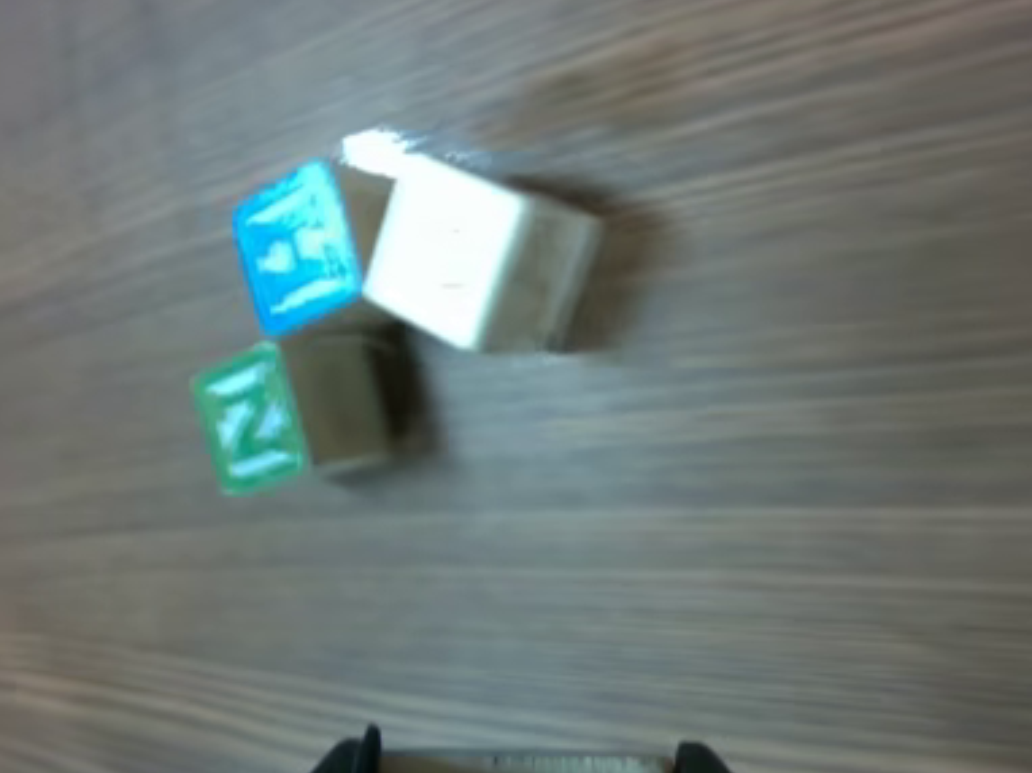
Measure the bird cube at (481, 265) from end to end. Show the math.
Actual span ≈ 4.1 cm
Edge pixels: (381, 230), (575, 298)
Span in pixels = √((575 − 381)² + (298 − 230)²) = 206 px
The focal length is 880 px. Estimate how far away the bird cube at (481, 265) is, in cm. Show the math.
Distance from the camera = focal length × actual span / span in pixels = 880 × 4.1 / 206 = 17.5 cm
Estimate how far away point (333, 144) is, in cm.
21.4
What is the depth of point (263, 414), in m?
0.195
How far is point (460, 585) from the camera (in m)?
0.210
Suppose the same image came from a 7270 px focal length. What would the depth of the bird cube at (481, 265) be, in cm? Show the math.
Distance from the camera = focal length × actual span / span in pixels = 7270 × 4.1 / 206 = 144.7 cm
